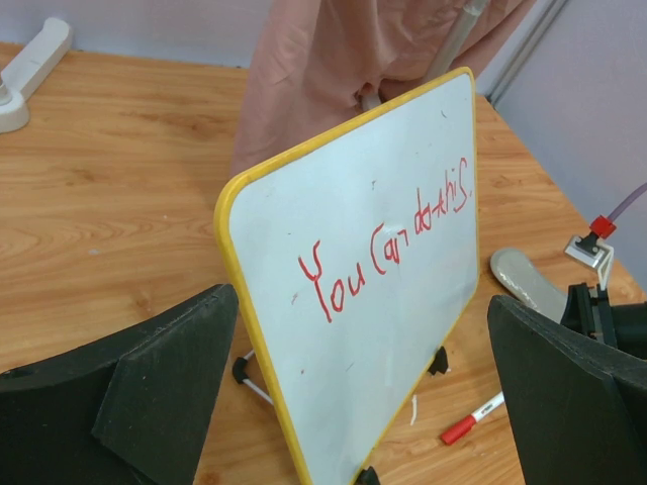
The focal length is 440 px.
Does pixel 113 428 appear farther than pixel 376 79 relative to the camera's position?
No

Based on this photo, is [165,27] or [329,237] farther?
[165,27]

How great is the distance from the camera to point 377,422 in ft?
1.246

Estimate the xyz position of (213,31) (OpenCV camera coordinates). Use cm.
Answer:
(-16.9, -32.8, 69.7)

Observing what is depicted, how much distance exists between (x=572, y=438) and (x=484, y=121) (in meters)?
0.930

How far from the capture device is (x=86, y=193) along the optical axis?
0.494 metres

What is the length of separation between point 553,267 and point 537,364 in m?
0.658

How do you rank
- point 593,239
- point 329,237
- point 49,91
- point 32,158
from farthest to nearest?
1. point 49,91
2. point 32,158
3. point 593,239
4. point 329,237

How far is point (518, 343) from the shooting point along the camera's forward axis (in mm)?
115

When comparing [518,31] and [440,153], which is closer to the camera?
[440,153]

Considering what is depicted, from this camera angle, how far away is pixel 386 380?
0.382 m

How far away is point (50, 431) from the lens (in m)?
0.066

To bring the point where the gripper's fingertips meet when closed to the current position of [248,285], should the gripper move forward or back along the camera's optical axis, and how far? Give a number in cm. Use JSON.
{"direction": "forward", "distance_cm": 8.8}

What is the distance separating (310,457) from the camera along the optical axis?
11.99 inches

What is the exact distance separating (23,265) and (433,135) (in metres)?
0.393

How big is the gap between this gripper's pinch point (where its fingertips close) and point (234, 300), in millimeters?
43

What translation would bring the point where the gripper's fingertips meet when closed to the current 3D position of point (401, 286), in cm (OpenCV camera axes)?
(5.6, 1.8, 22.8)

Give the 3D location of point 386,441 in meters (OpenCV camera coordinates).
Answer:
(0.062, 0.194, 0.419)

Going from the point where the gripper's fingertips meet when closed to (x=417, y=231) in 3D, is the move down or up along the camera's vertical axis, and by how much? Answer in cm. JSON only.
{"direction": "up", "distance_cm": 3.0}

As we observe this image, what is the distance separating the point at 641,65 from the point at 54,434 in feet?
3.260

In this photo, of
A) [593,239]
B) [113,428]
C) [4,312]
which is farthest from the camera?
[593,239]

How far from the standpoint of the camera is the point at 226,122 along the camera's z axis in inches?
25.25

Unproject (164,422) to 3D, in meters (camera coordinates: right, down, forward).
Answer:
(-0.036, 0.041, 0.102)

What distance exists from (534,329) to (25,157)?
0.554 m

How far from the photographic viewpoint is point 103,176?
515 millimetres

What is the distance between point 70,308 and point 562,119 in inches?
37.32

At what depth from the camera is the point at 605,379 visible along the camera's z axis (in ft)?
0.241
